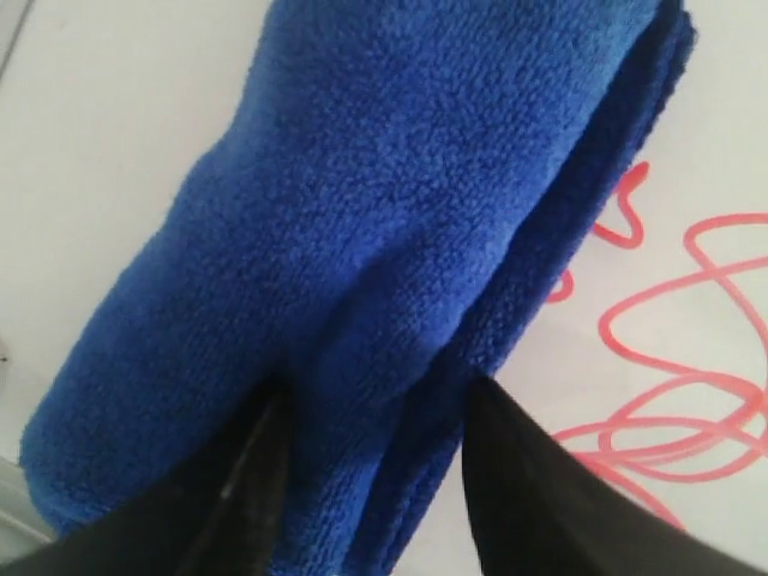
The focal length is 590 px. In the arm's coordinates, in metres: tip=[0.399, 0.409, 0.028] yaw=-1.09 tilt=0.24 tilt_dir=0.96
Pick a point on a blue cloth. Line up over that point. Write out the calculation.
Blue cloth: pixel (412, 171)
Where the gripper would land: (379, 420)
Gap right in the picture ≈ 0.006 m
Gap up in the picture ≈ 0.050 m
Picture right, in the arm's axes = (cos(yaw), sin(yaw)) = (cos(-1.09), sin(-1.09)) = (0.462, -0.887)
Picture up, in the arm's axes = (-sin(yaw), cos(yaw)) = (0.887, 0.462)
Move = gap right * picture right + gap up * picture up = 0.006 * (0.462, -0.887) + 0.050 * (0.887, 0.462) = (0.047, 0.018) m
Goal = tip + move = (0.399, 0.409) + (0.047, 0.018) = (0.446, 0.427) m
Length of the move = sqrt(0.047^2 + 0.018^2) = 0.050 m
Lined up already (within 0.02 m)? 0.050 >= 0.02, so no
